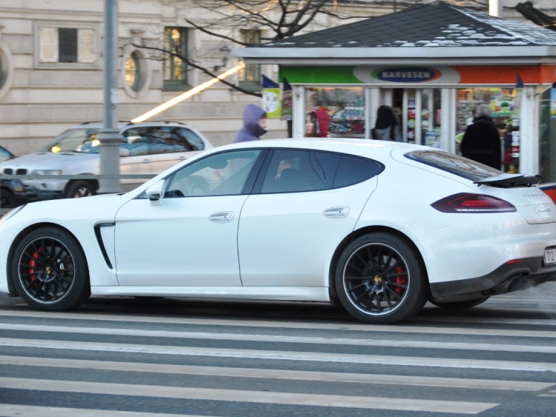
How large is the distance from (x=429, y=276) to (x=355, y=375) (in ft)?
5.97

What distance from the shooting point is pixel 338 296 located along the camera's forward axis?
9.04 meters

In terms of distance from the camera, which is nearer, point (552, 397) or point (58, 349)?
point (552, 397)

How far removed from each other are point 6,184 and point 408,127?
5.82 m

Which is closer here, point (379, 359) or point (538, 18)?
point (379, 359)

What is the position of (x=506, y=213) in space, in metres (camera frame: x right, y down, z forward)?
(1.77, 0.04, 8.73)

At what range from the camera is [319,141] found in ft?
31.4

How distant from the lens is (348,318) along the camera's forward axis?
31.3 feet

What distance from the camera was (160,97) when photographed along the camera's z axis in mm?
35999

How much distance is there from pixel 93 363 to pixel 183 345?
86cm

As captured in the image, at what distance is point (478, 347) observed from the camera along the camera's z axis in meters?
8.09

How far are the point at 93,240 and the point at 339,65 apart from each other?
24.0 ft

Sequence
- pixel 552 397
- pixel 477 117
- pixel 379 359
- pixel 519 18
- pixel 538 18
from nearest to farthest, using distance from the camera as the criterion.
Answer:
pixel 552 397 < pixel 379 359 < pixel 477 117 < pixel 538 18 < pixel 519 18

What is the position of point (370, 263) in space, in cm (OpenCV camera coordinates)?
(73, 44, 888)

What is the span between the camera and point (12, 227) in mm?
10078

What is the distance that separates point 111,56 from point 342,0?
58.3 ft

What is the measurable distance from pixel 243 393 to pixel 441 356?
67.9 inches

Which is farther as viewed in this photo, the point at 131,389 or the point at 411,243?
the point at 411,243

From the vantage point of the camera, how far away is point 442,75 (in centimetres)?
1570

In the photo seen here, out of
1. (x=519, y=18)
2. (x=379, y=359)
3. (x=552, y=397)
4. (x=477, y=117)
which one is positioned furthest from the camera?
(x=519, y=18)

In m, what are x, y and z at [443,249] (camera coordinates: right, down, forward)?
(1.28, 0.32, 8.65)

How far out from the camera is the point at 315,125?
53.4 ft

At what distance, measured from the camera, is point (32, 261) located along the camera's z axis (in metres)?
10.0
